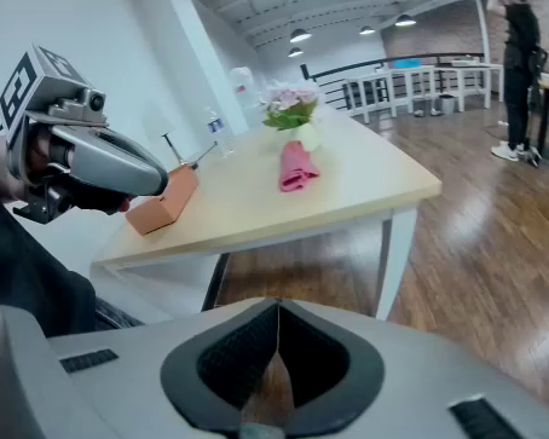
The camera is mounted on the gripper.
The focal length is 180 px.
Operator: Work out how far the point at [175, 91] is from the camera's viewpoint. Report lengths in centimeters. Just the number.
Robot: 96.7
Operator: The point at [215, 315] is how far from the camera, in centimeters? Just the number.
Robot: 8.7
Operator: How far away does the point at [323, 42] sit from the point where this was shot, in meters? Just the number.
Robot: 3.354
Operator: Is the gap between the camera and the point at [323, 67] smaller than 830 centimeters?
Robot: Yes
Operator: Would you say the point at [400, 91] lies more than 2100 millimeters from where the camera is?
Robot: Yes
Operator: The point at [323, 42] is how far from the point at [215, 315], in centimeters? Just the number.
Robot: 569.2
